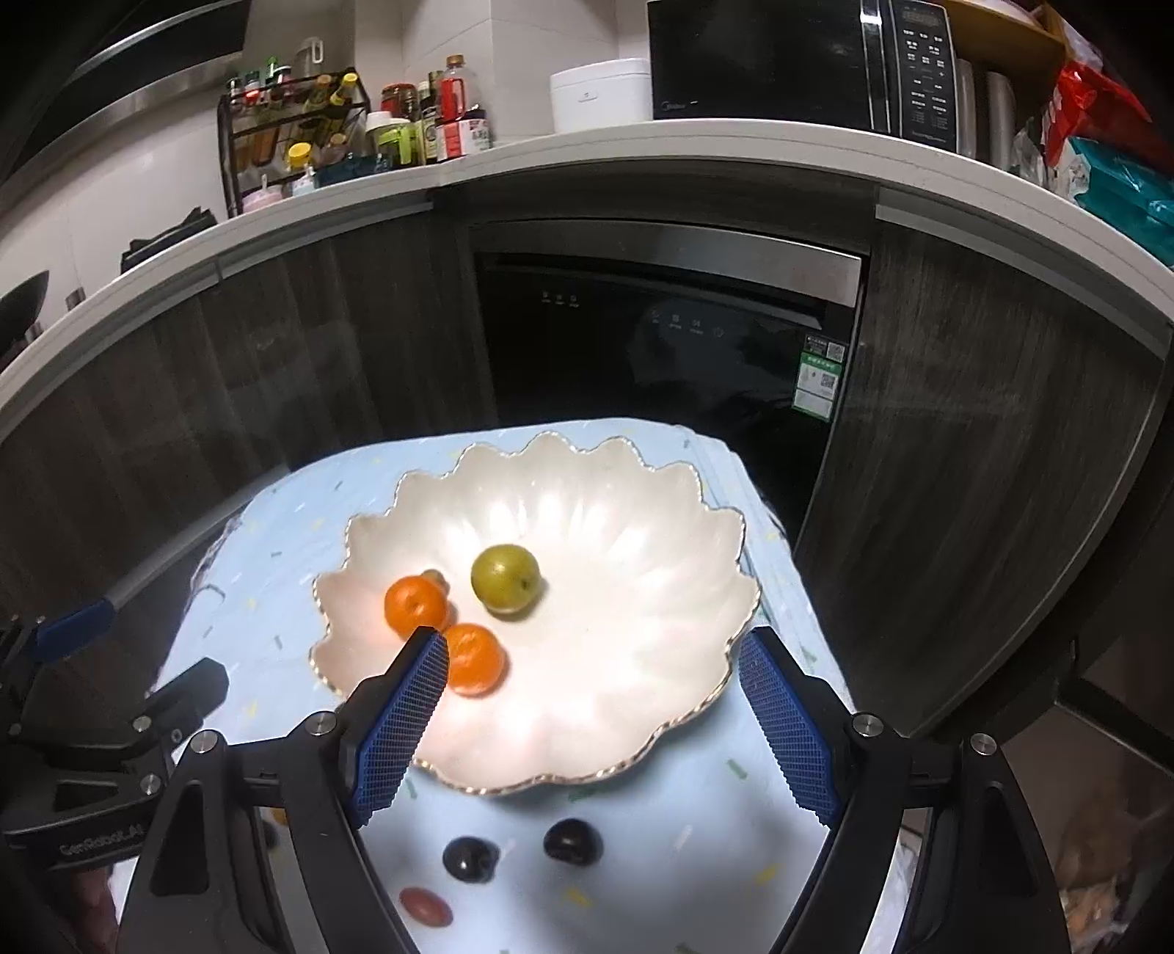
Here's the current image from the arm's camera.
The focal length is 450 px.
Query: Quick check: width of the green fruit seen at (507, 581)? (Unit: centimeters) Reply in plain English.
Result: From the image, the width of the green fruit seen at (507, 581) is estimated at 4.8 cm.
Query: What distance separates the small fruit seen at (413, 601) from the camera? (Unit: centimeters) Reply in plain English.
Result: Looking through the camera, the small fruit seen at (413, 601) is about 27.7 cm away.
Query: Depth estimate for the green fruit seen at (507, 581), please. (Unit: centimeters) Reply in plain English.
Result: From the lens, the green fruit seen at (507, 581) is about 28.8 cm away.
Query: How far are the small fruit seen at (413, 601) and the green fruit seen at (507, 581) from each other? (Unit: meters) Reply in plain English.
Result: In the real scene, the small fruit seen at (413, 601) and the green fruit seen at (507, 581) are separated by 0.066 m, point to point.
